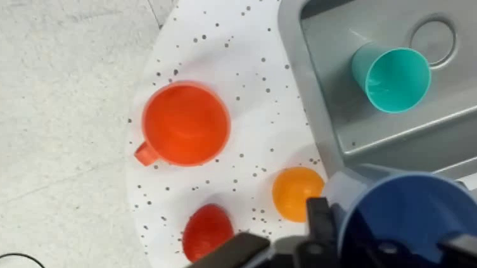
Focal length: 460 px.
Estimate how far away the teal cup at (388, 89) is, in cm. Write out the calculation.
Real span: about 5.1 cm
Edge pixels: (385, 112), (394, 48)
Apparent span = sqrt((394 - 385)^2 + (112 - 48)^2) = 65 px
Distance from the camera = focal length * real span / apparent span = 460 * 5.1 / 65 = 36.1 cm
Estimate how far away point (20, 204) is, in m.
0.958
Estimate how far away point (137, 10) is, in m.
0.825
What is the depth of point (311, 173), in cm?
34.8
